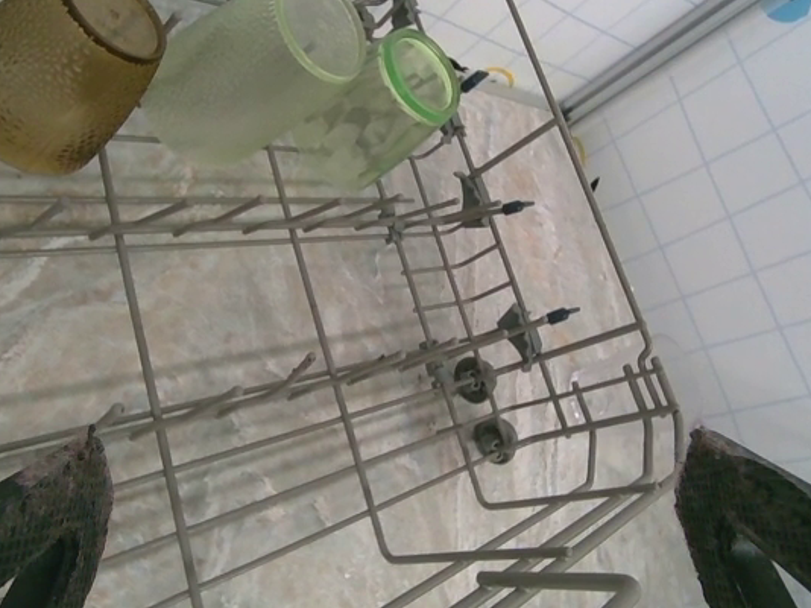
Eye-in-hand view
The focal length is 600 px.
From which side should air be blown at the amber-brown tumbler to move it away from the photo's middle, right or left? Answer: Right
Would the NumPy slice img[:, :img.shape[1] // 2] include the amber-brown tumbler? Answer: Yes
